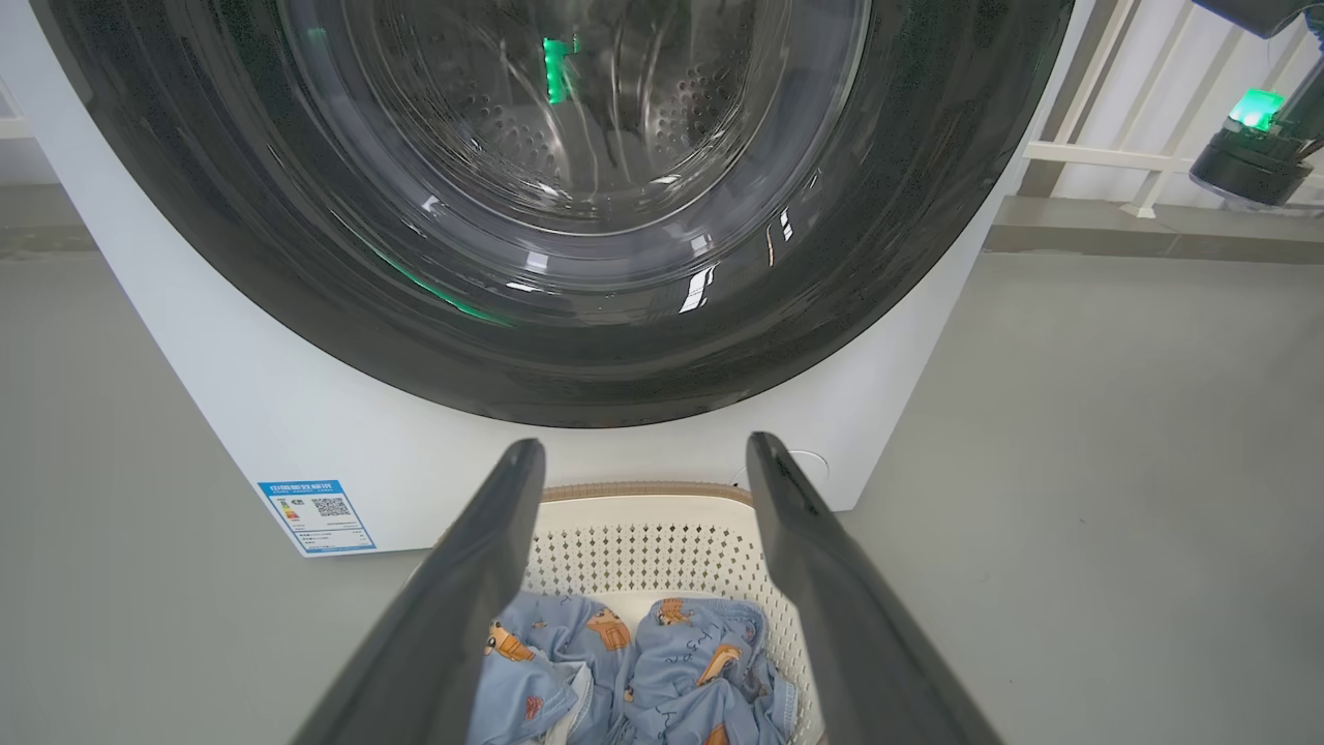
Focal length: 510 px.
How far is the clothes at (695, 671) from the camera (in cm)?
39.1
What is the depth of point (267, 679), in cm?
41.3
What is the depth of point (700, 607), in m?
0.420
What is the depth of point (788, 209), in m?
0.315
